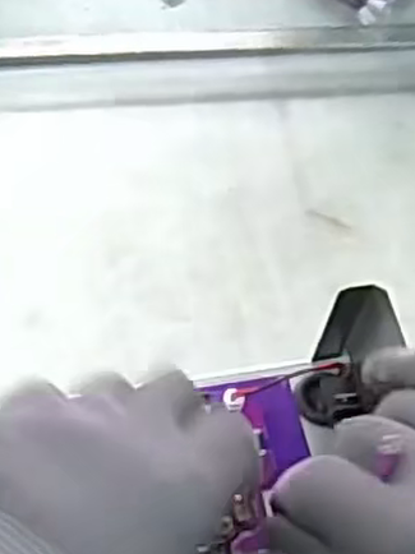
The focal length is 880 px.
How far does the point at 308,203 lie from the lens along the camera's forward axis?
635 millimetres

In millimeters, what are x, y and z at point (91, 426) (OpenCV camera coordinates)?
(-33, 42, 242)

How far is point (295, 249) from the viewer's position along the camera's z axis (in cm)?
61.3

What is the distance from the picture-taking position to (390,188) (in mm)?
651

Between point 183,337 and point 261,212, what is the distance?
4.67 inches

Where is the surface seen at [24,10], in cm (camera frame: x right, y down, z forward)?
(-14.7, -21.4, 71.0)

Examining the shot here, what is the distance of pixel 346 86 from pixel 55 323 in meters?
0.308

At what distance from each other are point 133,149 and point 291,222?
0.426 ft

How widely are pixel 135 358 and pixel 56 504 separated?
0.325 metres

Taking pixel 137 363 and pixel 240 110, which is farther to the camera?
pixel 240 110

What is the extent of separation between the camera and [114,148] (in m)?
0.652

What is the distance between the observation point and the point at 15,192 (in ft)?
2.039

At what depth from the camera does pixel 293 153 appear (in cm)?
65.9

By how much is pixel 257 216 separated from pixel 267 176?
0.119 ft

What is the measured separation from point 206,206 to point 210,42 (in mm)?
174

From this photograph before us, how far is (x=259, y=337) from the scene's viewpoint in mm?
575

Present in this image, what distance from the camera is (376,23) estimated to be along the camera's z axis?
2.423ft

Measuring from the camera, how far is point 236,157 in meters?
0.653

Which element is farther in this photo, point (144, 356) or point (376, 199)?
point (376, 199)

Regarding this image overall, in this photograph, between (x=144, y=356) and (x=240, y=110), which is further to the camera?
(x=240, y=110)

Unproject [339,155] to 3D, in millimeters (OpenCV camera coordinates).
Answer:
(96, -89, 663)
